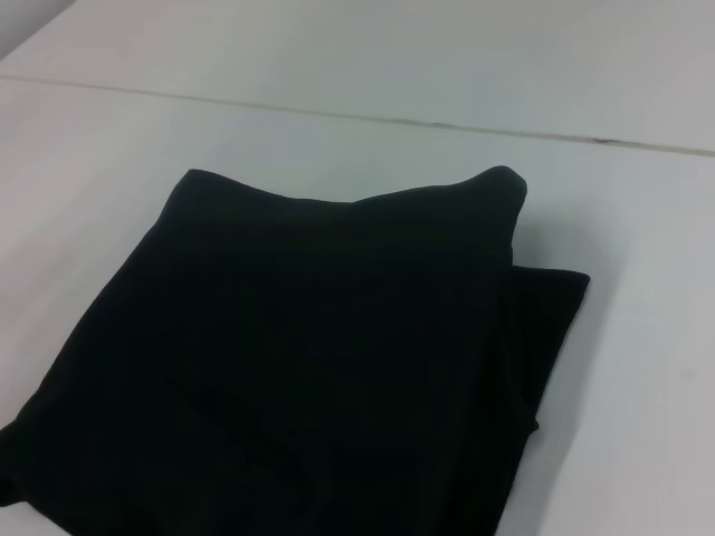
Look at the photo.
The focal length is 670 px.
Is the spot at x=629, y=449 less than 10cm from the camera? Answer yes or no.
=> No.
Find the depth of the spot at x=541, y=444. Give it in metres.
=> 0.297
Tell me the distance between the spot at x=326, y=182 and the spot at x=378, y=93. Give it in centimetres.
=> 10.3
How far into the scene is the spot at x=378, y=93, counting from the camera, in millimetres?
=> 525
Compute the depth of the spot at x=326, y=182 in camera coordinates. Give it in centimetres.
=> 46.8
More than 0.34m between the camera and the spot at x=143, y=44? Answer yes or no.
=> Yes.
